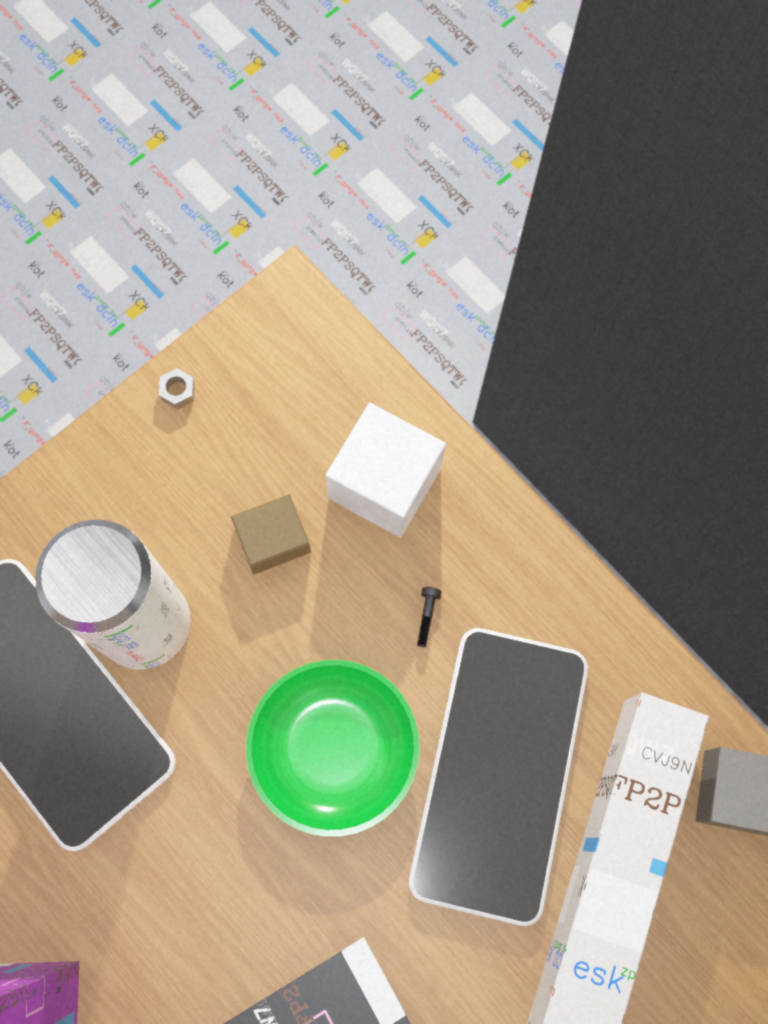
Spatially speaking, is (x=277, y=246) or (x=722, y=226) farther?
(x=277, y=246)

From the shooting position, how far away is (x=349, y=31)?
1755 mm

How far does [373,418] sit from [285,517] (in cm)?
7.4

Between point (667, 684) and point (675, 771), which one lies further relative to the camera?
point (667, 684)

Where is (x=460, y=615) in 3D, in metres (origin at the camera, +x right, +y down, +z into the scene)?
(0.043, 0.059, 0.673)

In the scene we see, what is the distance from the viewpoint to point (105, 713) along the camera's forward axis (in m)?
0.648

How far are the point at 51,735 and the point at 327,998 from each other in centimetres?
20.2

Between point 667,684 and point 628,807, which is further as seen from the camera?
point 667,684

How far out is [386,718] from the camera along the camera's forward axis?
650 millimetres

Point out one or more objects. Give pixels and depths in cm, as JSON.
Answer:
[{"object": "nut", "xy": [170, 381], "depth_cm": 70.1}, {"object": "bolt", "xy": [427, 613], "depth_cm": 66.4}]

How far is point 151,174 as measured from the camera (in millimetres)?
1688

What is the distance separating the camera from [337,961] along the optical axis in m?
0.614

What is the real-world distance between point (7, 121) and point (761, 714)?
131.9 centimetres

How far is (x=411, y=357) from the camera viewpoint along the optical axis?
1.621 meters

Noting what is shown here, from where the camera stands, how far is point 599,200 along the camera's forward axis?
0.945 metres

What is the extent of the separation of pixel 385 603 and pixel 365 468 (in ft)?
0.269

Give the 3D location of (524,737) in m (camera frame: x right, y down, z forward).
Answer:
(0.077, 0.123, 0.648)

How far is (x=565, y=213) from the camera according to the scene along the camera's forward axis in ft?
3.291
